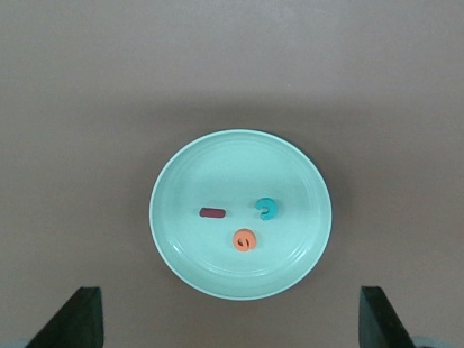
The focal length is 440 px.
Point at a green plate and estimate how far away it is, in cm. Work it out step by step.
Position in the image: (225, 171)
Edges: (149, 214), (330, 214)
Span in pixels = 330 - 149 = 181 px
True span ~ 19.6 cm
Distance from the camera = focal length * true span / span in pixels = 440 * 19.6 / 181 = 47.6 cm
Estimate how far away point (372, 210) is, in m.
0.496
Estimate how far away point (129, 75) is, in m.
0.468
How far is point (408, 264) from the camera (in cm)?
50.9
